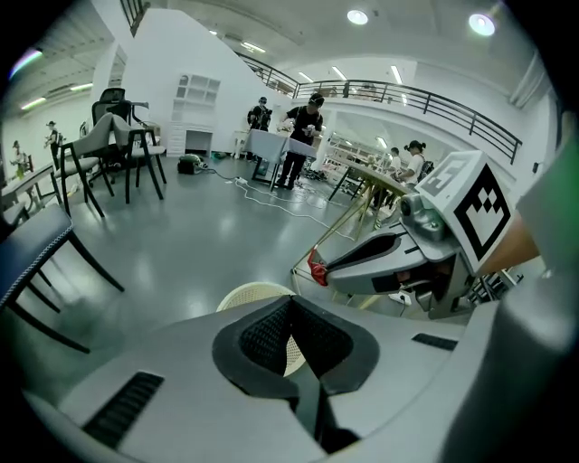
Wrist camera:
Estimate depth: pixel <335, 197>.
~2.917 m
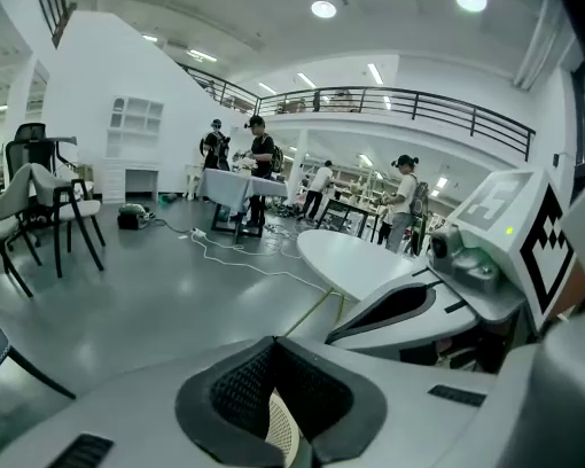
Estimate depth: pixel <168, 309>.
~0.843 m
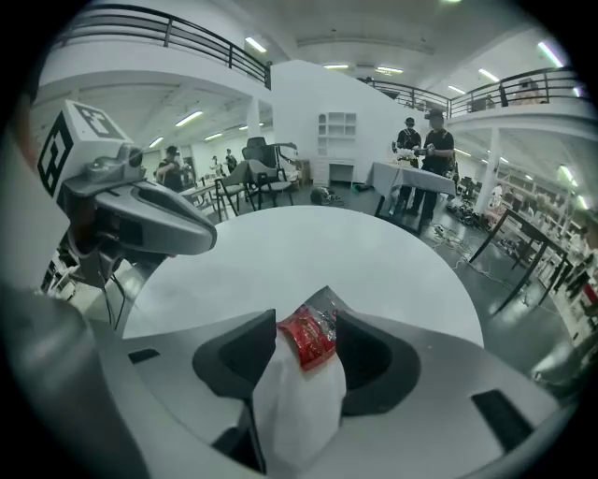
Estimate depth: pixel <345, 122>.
~2.958 m
